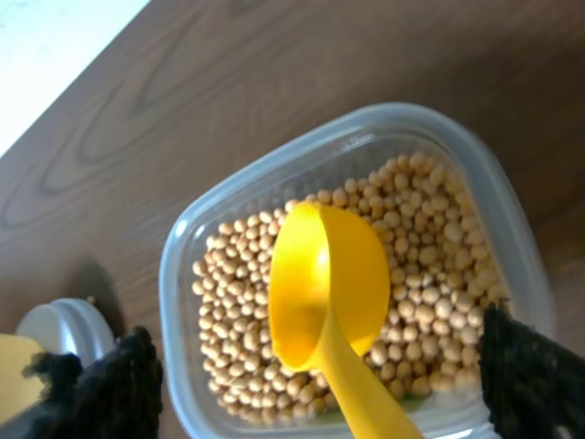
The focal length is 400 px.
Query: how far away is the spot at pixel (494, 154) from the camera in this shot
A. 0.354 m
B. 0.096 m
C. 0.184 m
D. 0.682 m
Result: C
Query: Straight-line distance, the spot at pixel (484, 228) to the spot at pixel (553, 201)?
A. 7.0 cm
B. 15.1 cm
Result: A
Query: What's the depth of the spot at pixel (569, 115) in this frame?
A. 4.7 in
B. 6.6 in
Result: B
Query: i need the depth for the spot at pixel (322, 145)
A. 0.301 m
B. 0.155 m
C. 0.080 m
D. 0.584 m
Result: B
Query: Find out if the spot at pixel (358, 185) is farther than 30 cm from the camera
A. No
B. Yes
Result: A
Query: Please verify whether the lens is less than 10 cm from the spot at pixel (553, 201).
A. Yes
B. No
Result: B
